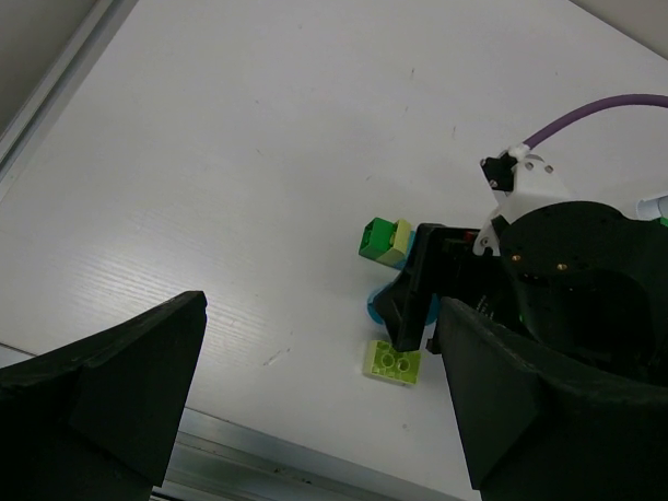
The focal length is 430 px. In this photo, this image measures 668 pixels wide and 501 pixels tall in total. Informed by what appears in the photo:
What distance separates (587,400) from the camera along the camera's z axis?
0.061 m

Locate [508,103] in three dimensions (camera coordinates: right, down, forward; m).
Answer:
(0.223, -0.188, 0.545)

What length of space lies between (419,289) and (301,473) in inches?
7.88

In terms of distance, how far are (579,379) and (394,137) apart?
43.3 centimetres

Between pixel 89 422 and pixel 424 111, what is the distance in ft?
1.608

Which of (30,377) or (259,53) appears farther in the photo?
(259,53)

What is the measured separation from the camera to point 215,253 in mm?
395

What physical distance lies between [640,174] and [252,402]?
583 millimetres

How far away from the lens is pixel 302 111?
1.503 feet

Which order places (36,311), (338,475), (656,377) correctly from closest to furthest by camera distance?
(656,377) → (36,311) → (338,475)

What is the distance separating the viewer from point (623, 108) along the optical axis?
605 mm

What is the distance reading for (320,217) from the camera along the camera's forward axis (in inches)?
17.03

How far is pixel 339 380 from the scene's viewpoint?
0.396 m

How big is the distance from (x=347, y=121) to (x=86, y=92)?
0.255m

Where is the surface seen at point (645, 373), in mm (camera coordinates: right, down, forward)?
(138, 55, 187)

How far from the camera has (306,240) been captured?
42.2 centimetres

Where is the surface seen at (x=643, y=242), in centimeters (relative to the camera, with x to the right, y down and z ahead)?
(12.6, -0.3, 17.3)

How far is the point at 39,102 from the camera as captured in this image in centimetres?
39.6

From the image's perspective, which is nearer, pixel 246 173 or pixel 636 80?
pixel 246 173

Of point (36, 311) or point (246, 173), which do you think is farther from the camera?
point (246, 173)

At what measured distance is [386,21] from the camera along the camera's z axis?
52.3cm

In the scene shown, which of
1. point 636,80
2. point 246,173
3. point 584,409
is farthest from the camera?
point 636,80
